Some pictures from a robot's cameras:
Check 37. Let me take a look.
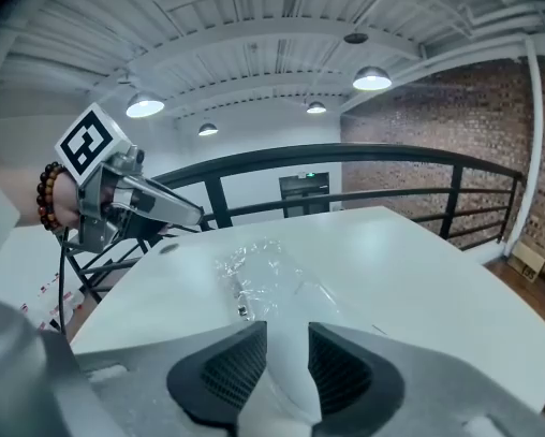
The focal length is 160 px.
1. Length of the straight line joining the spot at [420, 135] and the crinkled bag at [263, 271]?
3.69 m.
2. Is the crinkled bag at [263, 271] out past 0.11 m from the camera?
Yes.
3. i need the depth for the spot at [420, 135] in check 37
2.19 m.
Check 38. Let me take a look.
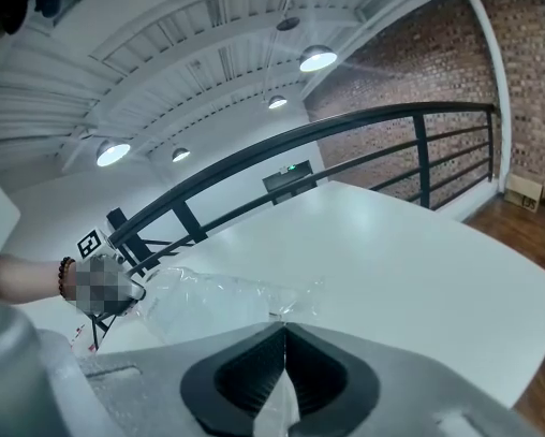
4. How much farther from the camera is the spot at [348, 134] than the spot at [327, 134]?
3.19 m.
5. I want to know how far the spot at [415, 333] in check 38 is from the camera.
0.08 m.
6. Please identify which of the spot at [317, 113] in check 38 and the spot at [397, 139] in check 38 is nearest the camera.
The spot at [397, 139] in check 38.
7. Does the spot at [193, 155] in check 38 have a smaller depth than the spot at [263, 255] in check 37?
No.
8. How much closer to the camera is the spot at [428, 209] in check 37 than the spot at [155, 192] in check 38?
2.57 m.
